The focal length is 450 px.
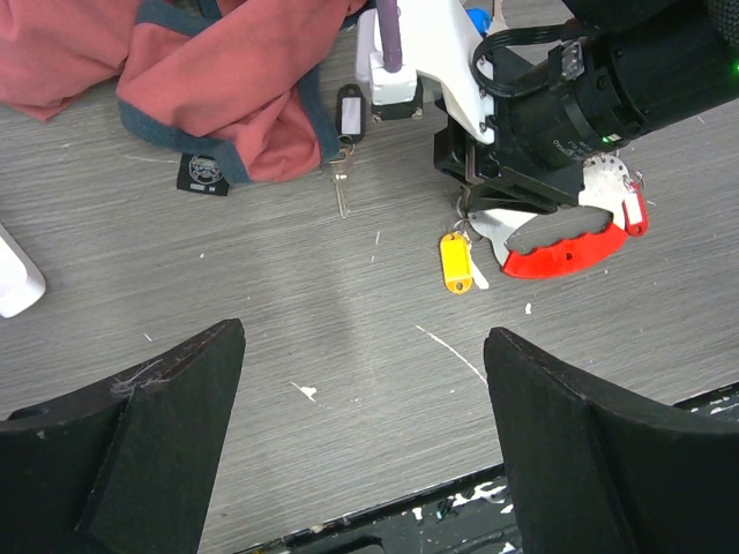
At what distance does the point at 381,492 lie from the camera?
0.34 meters

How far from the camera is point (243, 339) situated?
15.3 centimetres

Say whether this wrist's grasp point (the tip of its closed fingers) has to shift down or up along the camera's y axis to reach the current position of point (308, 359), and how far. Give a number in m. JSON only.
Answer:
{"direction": "down", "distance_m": 0.043}

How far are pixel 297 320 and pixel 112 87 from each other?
0.704ft

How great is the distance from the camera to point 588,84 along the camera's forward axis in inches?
7.90

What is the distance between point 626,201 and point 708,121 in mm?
119

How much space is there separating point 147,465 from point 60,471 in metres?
0.03

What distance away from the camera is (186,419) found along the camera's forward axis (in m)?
0.10

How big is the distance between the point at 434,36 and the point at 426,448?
285mm

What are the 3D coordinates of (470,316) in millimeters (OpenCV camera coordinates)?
(81, 30, 362)

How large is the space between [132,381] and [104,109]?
304mm

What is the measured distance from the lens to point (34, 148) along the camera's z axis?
312 millimetres

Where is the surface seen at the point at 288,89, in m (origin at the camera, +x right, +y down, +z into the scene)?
(-0.057, -0.134, 0.317)

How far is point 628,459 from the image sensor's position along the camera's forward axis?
0.222ft

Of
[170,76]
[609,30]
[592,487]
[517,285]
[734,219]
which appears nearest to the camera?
[592,487]

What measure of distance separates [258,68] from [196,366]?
0.25 m

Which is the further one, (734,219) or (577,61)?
(734,219)

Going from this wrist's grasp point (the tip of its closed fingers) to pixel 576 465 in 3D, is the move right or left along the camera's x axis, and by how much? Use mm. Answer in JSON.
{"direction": "right", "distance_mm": 41}

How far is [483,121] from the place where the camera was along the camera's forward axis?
0.23 meters

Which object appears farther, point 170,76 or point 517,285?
point 517,285

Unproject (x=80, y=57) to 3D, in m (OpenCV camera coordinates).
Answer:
(-0.176, -0.135, 0.272)

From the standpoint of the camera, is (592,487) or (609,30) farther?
(609,30)

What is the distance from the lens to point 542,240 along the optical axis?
0.38 m

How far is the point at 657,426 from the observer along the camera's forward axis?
0.07m

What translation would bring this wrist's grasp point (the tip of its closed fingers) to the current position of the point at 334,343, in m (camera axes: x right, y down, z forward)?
(-0.024, 0.032, 0.194)

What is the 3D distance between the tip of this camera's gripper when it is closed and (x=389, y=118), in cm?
11.9

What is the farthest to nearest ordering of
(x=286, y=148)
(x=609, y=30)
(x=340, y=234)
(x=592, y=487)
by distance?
(x=340, y=234), (x=286, y=148), (x=609, y=30), (x=592, y=487)
